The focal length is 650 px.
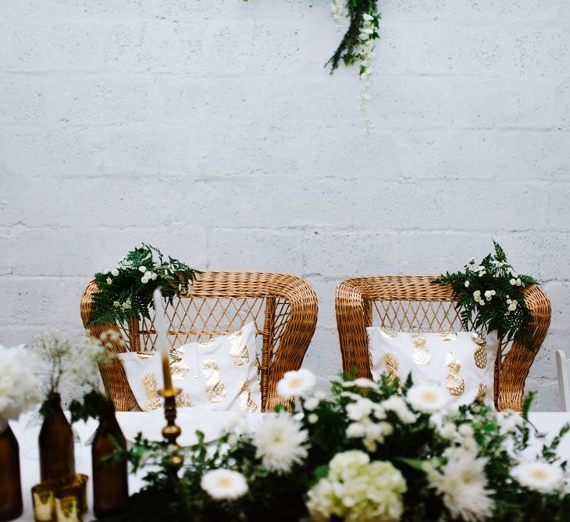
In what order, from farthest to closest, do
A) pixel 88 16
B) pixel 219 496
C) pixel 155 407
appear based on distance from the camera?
pixel 88 16 > pixel 155 407 > pixel 219 496

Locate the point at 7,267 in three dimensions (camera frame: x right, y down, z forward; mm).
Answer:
(-950, 23, 2223)

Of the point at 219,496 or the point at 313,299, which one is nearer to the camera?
the point at 219,496

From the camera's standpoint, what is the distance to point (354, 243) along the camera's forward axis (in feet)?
7.27

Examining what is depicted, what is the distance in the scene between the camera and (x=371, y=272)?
2.23m

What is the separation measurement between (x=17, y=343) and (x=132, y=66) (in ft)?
3.36

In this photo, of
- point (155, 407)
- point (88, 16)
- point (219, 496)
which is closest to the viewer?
point (219, 496)

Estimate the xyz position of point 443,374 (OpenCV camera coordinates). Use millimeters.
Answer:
(417, 299, 1712)

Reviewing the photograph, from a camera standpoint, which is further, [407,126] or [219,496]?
[407,126]

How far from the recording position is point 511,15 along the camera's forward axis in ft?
7.05

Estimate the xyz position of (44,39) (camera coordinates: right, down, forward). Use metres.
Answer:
(-0.80, -0.73, 2.15)

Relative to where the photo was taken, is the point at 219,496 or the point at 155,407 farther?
the point at 155,407

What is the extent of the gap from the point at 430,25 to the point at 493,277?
2.92 ft

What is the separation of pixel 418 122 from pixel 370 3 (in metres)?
0.41

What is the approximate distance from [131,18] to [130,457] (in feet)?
5.61

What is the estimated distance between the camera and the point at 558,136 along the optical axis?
220cm

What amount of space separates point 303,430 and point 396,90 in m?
1.58

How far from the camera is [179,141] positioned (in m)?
2.18

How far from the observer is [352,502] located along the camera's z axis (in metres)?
0.69

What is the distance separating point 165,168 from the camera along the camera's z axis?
2.19 meters

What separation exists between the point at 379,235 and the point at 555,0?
97 cm

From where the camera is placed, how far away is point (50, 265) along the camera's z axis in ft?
7.29

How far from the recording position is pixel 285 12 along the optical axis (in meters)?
2.14
